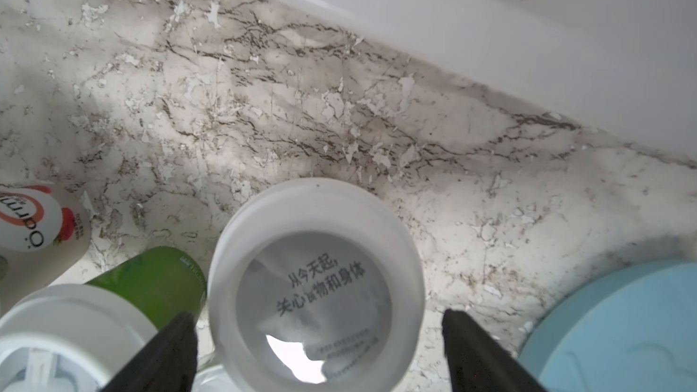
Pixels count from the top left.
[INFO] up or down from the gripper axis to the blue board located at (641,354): down
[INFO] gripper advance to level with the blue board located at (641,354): 4.5 centimeters
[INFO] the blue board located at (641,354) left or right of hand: right
